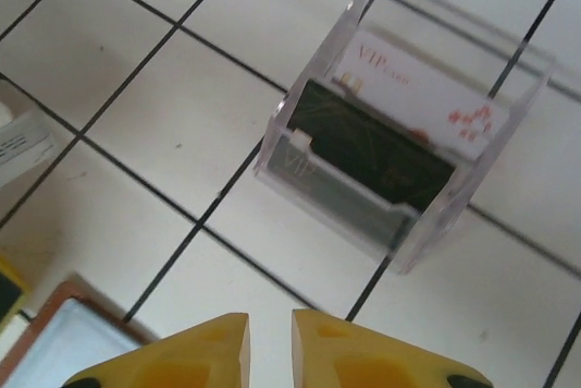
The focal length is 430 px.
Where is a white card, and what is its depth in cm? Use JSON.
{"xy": [405, 88], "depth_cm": 22.2}
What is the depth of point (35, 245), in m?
0.255
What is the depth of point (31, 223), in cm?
26.0
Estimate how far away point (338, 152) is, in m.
0.228
